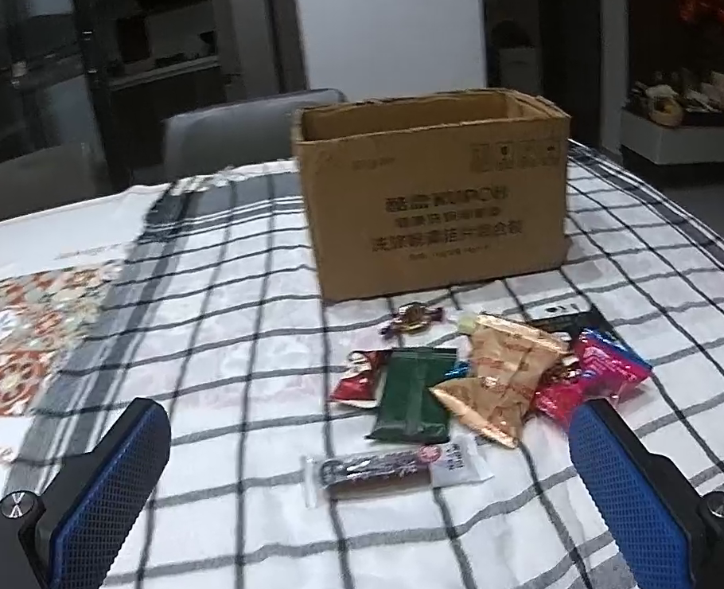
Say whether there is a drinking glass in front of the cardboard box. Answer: No, there isn't one.
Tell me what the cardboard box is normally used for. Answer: It is normally used for storing or shipping goods.
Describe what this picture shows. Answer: Two blue-padded gripper fingers face a group of small wrapped snacks lying in front of an open cardboard box on a table with a checked cloth.
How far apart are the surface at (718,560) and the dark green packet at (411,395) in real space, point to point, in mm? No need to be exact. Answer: 275 mm.
